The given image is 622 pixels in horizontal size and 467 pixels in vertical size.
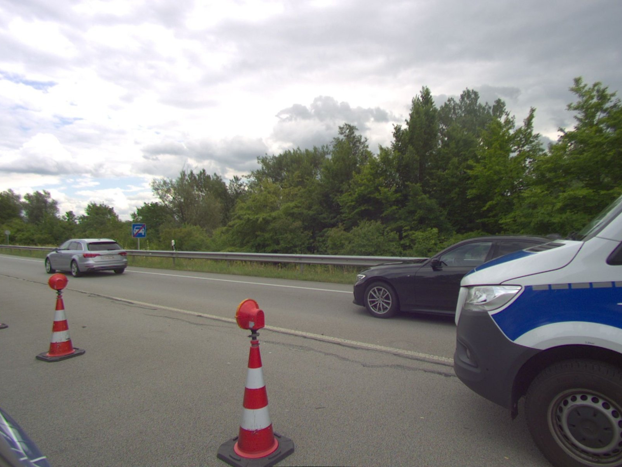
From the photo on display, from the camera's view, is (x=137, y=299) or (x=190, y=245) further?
(x=190, y=245)

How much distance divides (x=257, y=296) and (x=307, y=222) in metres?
12.1

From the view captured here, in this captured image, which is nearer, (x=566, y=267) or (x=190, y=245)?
(x=566, y=267)

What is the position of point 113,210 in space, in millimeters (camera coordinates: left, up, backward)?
(32806, 3784, -64868)

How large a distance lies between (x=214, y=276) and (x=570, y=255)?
13.3 meters

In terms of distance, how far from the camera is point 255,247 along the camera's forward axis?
2052cm

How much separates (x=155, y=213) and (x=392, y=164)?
4024 centimetres

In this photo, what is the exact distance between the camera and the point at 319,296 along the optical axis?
9.41 metres

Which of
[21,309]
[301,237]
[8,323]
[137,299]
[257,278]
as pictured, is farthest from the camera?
[301,237]

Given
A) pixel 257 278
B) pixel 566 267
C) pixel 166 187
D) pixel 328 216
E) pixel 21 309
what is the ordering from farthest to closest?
pixel 166 187, pixel 328 216, pixel 257 278, pixel 21 309, pixel 566 267

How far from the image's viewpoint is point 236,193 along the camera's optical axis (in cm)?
7866

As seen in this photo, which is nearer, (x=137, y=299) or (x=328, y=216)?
(x=137, y=299)

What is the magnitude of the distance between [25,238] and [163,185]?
28928 millimetres

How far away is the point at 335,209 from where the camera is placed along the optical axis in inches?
877

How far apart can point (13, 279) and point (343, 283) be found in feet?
41.8

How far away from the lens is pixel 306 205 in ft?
80.4

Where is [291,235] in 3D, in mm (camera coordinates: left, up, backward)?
(940, -95, -18894)

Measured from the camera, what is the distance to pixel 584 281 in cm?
227

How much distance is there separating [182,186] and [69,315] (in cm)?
4645

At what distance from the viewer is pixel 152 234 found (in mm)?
45409

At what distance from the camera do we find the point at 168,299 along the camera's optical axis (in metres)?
9.36

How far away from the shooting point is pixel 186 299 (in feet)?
30.7

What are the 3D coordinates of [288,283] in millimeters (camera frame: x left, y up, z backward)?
(691, -1505, -11930)
